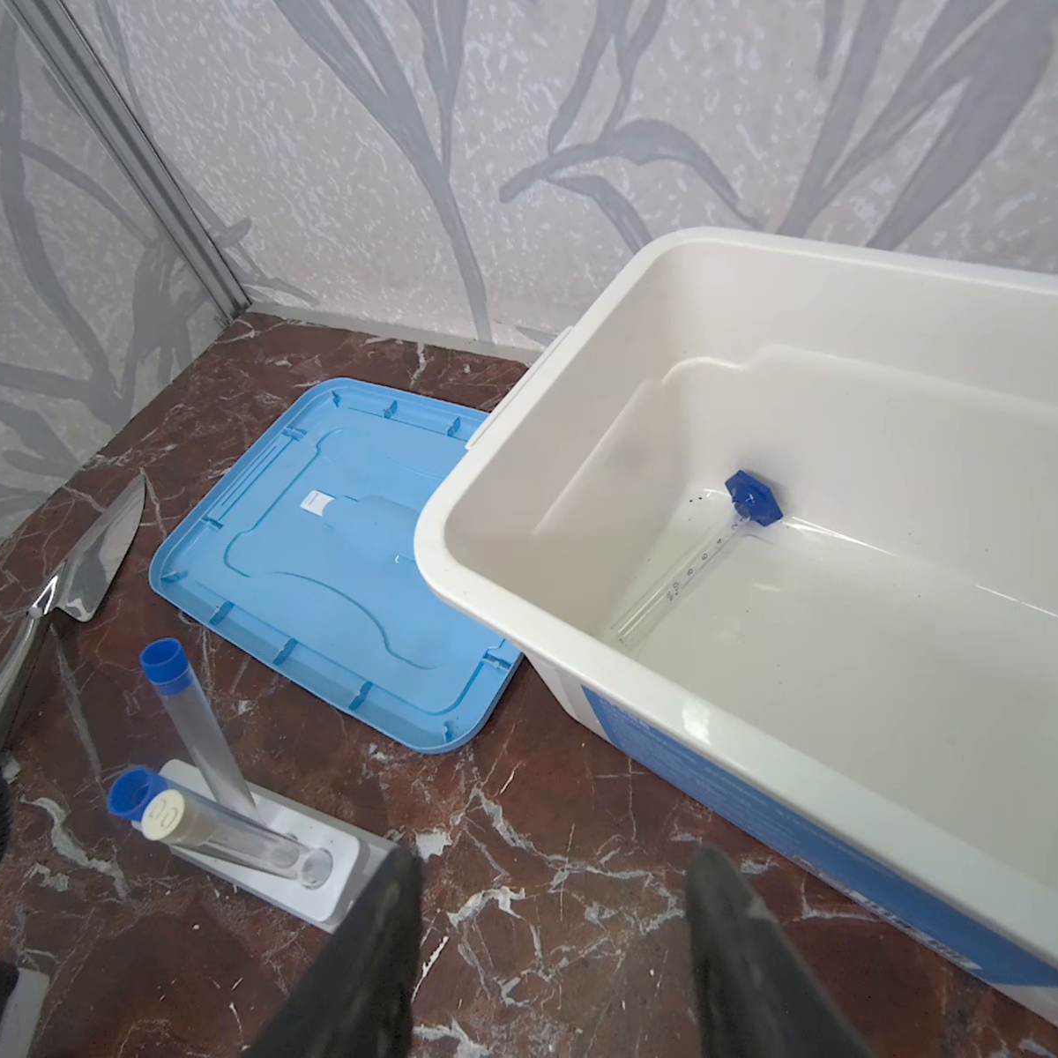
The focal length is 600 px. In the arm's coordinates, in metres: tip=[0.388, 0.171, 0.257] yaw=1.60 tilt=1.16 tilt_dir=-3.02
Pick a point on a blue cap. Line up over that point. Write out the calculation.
Blue cap: at (137, 784)
Going straight down, the gripper lands at: (653, 992)
Error right in the picture ≈ -0.168 m
Error up in the picture ≈ 0.051 m
Picture right, in the arm's axes = (cos(yaw), sin(yaw)) = (cos(1.60), sin(1.60)) = (-0.029, 1.000)
Picture up, in the arm's axes = (-sin(yaw), cos(yaw)) = (-1.000, -0.029)
Move = error right × picture right + error up × picture up = -0.168 × (-0.029, 1.000) + 0.051 × (-1.000, -0.029) = (-0.046, -0.169) m
Goal = tip + move = (0.388, 0.171) + (-0.046, -0.169) = (0.342, 0.002) m
Distance to move = √((-0.046)² + (-0.169)²) = 0.175 m
Lined up already (within 0.02 m)? 0.175 ≥ 0.02, so no
